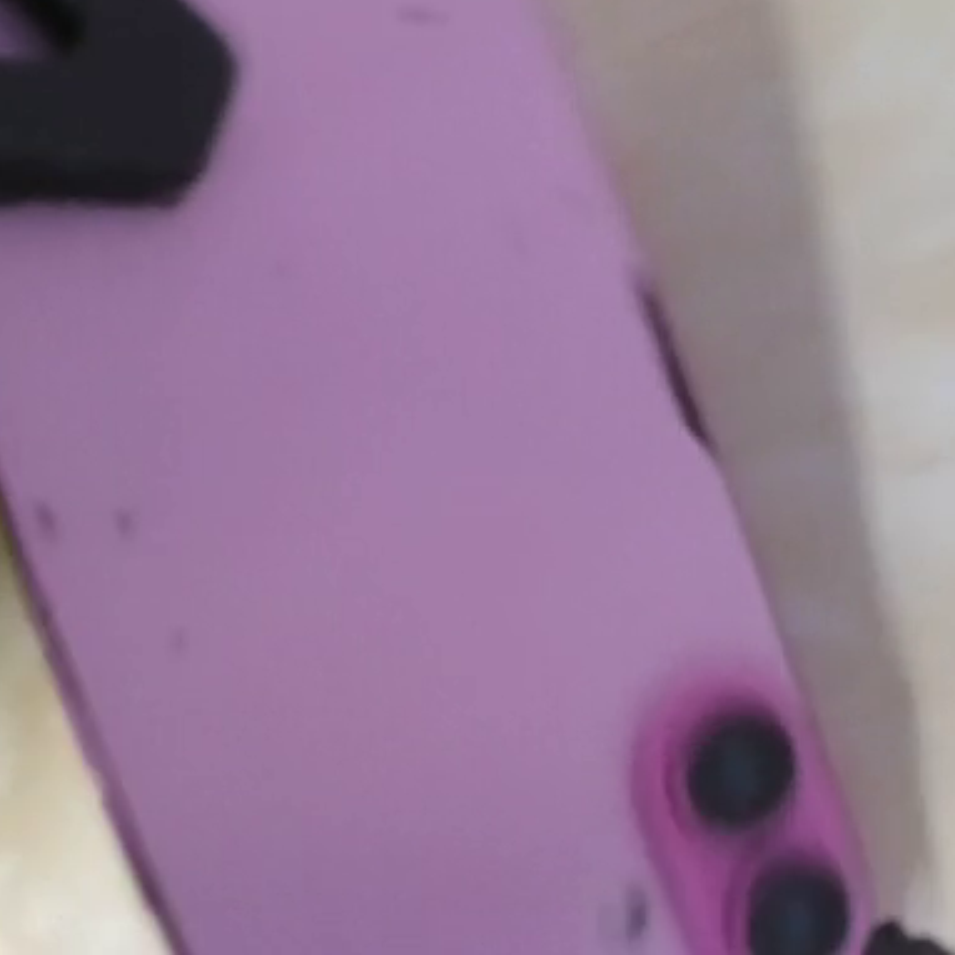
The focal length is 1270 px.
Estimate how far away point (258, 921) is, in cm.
9.9
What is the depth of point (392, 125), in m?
0.122
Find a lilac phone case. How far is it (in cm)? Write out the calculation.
Position in the image: (395, 592)
Endpoints: (18, 542), (640, 312)
Size in pixels = √((640 - 18)² + (542 - 312)²) = 663 px
True size ≈ 6.2 cm
Distance from the camera = focal length × true size / size in pixels = 1270 × 6.2 / 663 = 11.9 cm
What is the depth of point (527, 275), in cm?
12.2
